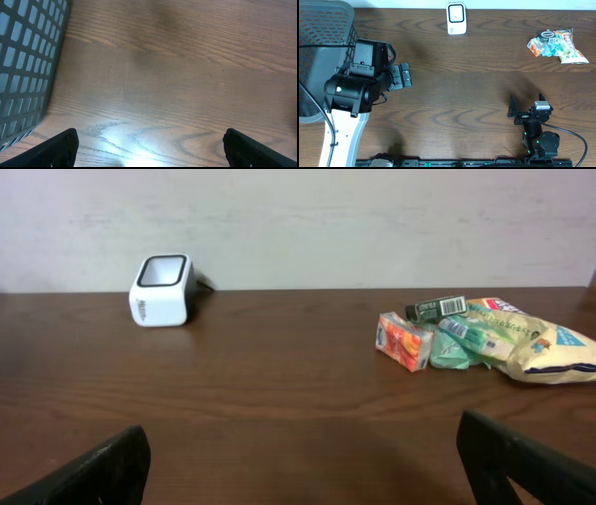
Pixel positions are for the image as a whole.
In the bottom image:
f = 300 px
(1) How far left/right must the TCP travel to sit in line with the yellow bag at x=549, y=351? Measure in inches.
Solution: right 10.2
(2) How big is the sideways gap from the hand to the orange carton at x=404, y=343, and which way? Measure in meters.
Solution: right 0.131
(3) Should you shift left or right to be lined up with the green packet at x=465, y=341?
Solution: right
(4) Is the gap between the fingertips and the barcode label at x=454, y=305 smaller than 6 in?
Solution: no
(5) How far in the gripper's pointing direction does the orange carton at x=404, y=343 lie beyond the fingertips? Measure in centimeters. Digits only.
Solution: 25.9
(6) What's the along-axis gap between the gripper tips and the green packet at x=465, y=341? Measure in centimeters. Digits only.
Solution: 25.1
